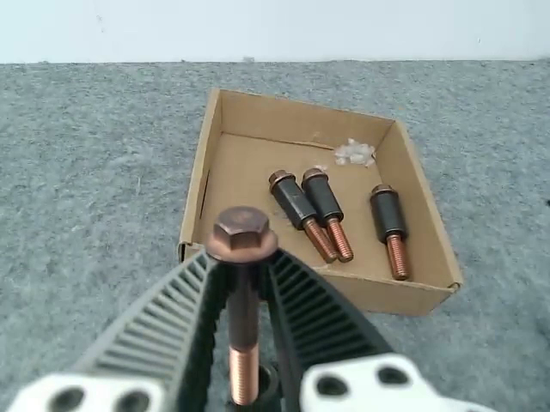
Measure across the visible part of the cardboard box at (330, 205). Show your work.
True span ≈ 15.6 cm
Edge pixels: (190, 178), (444, 227)
Span in pixels = sqrt((444 - 190)^2 + (227 - 178)^2) = 259 px
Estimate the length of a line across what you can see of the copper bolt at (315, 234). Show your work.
True span ≈ 3.2 cm
Edge pixels: (306, 220), (333, 260)
Span in pixels = sqrt((333 - 306)^2 + (260 - 220)^2) = 48 px
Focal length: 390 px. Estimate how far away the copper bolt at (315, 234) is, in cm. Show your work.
Depth = focal length * true span / span in pixels = 390 * 3.2 / 48 = 26.0 cm
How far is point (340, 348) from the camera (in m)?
0.081
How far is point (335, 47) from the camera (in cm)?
44.8
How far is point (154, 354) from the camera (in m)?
0.081
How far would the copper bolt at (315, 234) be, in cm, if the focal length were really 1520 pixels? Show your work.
Depth = focal length * true span / span in pixels = 1520 * 3.2 / 48 = 101.3 cm
